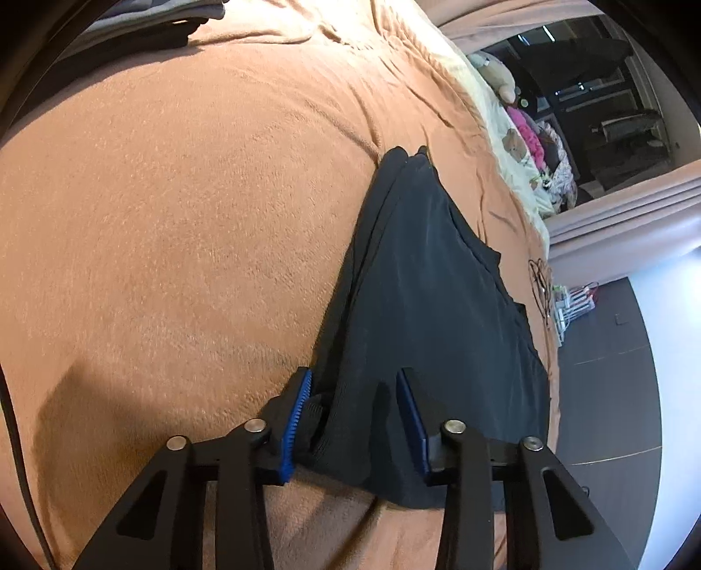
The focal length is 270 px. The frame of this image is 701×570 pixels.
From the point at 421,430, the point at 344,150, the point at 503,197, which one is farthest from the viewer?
the point at 503,197

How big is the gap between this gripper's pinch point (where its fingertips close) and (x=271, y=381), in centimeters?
4.1

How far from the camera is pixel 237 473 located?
0.178 ft

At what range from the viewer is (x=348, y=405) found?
0.116 m

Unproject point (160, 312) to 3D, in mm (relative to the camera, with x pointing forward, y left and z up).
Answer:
(81, 70, -3)

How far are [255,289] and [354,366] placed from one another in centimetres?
5.8

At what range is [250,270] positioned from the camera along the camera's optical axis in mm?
112

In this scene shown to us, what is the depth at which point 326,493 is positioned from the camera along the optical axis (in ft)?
0.348

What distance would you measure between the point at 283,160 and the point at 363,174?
0.247ft

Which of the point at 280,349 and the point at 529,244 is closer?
the point at 280,349

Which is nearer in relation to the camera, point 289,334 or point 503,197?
point 289,334

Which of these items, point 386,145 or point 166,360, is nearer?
point 166,360

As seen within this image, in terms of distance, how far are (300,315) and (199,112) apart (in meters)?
0.130

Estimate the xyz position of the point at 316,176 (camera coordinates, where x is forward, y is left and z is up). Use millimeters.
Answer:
(157, 23, 81)

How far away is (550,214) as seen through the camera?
1347 mm

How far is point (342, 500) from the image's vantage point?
110mm

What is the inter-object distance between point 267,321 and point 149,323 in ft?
0.167

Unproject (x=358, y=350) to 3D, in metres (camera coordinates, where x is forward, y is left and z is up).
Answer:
(0.132, -0.003, -0.023)

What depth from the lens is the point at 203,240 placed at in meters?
0.099

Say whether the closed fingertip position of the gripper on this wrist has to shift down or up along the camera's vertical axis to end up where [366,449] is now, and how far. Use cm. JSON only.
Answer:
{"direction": "down", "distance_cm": 3.5}

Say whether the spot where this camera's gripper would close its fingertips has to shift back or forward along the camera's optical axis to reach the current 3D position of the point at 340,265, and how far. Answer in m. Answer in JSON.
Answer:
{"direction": "forward", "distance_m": 0.022}

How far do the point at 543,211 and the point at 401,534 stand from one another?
6.130 feet

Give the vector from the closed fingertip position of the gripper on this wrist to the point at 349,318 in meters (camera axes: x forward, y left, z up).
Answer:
(0.008, 0.001, 0.028)

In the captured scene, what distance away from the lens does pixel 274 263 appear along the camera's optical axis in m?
0.122

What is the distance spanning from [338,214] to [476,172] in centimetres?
55.5

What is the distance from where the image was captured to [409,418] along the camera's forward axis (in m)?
0.086

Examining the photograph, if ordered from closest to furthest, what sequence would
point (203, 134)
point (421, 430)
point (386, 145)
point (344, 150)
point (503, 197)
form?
point (421, 430) → point (203, 134) → point (344, 150) → point (386, 145) → point (503, 197)
